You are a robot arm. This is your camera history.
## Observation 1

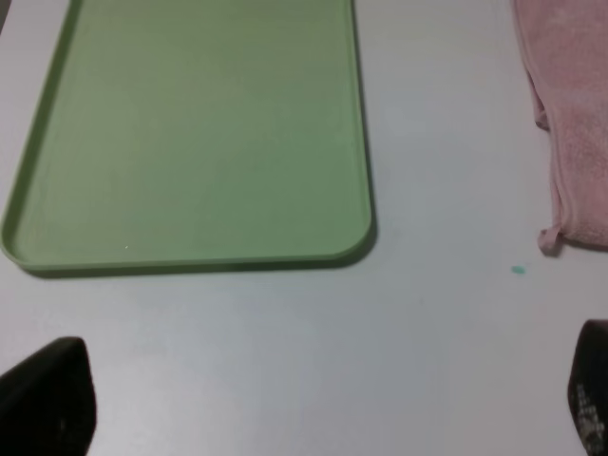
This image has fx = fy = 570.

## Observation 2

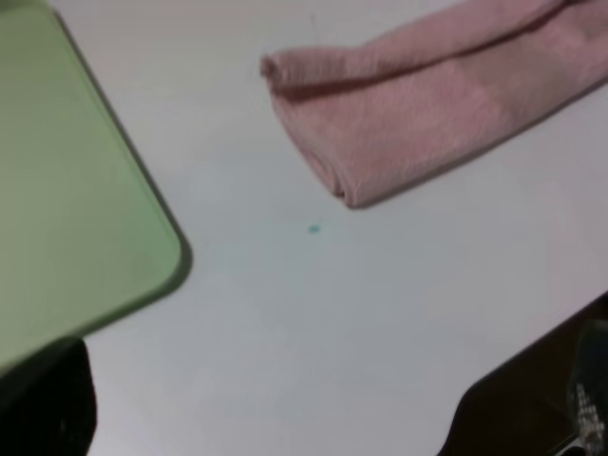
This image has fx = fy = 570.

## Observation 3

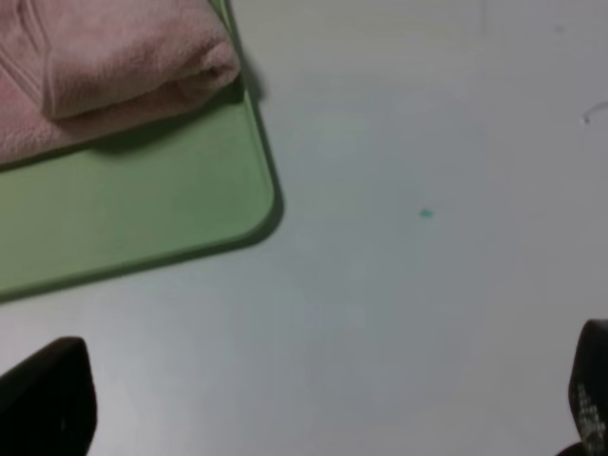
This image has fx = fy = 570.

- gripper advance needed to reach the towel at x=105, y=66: 10.7 inches
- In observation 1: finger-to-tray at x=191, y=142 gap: 13.7 inches
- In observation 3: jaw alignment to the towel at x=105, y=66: 5.1 inches to the left and 1.1 inches up
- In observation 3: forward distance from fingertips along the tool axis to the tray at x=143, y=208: 10.1 inches
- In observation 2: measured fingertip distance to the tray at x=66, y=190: 15.5 inches
